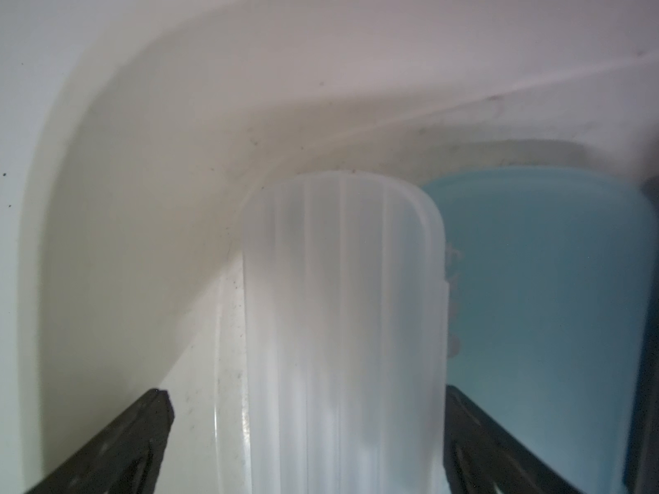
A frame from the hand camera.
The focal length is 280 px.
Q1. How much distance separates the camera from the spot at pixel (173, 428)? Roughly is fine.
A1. roughly 16cm

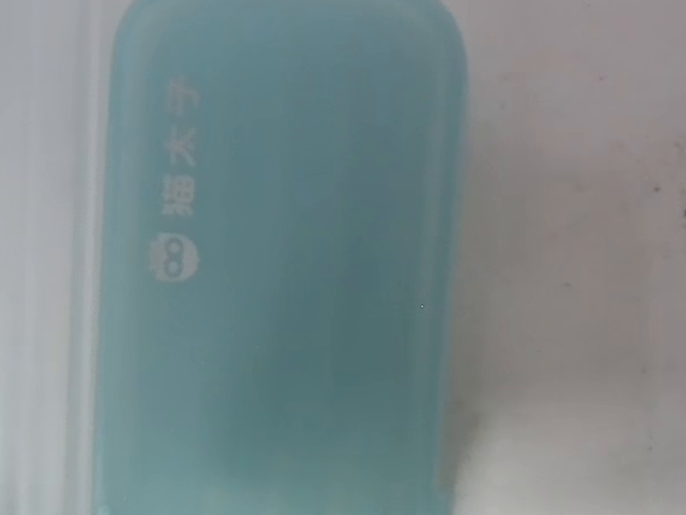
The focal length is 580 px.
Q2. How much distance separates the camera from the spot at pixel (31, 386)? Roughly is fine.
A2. roughly 15cm

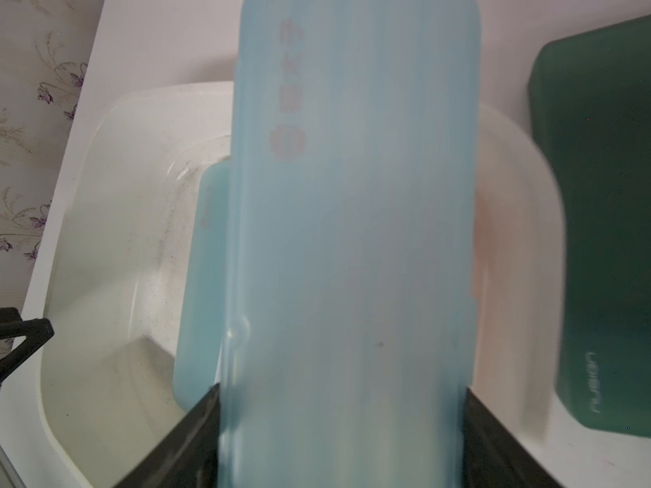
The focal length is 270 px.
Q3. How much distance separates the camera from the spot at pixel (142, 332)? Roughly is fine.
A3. roughly 30cm

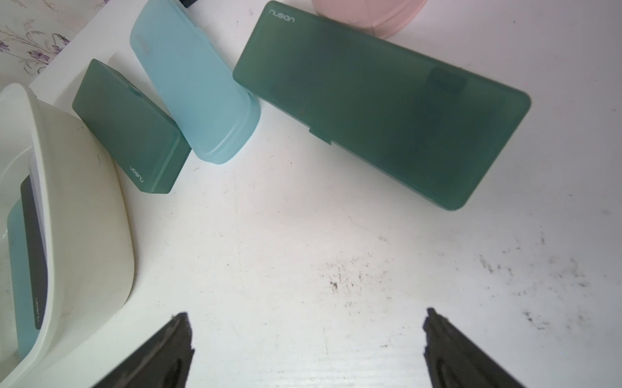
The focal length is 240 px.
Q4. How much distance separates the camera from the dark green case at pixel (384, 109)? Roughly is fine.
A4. roughly 15cm

